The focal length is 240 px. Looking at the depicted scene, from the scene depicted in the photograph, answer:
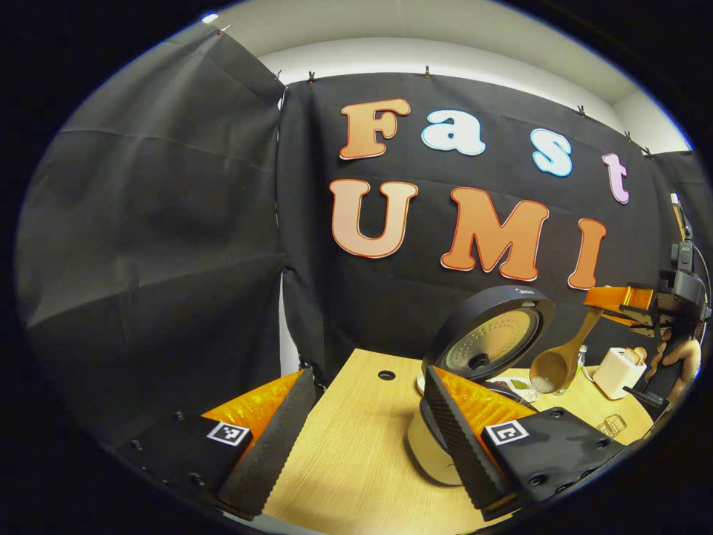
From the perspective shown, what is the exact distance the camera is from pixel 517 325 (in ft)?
1.085

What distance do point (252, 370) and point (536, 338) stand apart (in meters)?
0.978

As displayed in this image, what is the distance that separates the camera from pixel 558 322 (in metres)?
0.655

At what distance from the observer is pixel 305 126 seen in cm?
86.9

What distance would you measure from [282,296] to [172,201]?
2.227 feet

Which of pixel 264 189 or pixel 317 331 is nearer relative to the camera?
pixel 264 189

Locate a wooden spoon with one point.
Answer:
(558, 364)

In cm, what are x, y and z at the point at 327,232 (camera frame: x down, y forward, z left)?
(-16.1, 95.8, 12.1)

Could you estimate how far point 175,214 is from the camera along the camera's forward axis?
1.565 feet

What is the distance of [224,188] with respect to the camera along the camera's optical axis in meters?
0.642

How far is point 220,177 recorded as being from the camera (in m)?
0.614

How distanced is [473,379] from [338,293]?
28.05 inches

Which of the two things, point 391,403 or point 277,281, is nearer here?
point 391,403

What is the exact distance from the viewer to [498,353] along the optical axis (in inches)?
14.61

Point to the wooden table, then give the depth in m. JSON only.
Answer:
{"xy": [350, 446], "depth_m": 0.372}

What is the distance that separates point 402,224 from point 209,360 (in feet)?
2.775

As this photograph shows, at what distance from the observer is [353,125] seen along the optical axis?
2.605 ft

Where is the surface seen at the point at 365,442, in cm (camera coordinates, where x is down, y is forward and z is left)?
(43.7, 38.7, -1.6)

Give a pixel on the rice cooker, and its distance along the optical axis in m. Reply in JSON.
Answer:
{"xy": [436, 446], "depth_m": 0.255}

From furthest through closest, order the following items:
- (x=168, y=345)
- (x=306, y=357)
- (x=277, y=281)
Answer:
(x=306, y=357) → (x=277, y=281) → (x=168, y=345)
